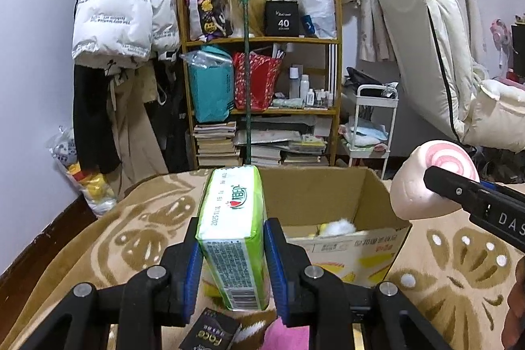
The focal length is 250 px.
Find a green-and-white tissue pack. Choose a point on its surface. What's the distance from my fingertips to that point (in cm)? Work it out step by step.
Where the fingertips would meet: pixel (234, 225), depth ≈ 13.1 cm
Green-and-white tissue pack: pixel (232, 211), depth ≈ 10.8 cm
Forward = object depth - fingertip depth = 10.8 - 13.1 = -2.3 cm
Right of the fingertips ≈ -0.1 cm
Down from the fingertips ≈ -1.3 cm
Straight-line distance = √(forward² + right² + down²) = √((-2.3)² + (-0.1)² + (-1.3)²) = 2.6 cm
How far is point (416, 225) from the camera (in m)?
0.364
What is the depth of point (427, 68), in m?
0.667
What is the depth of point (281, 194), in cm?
36.7
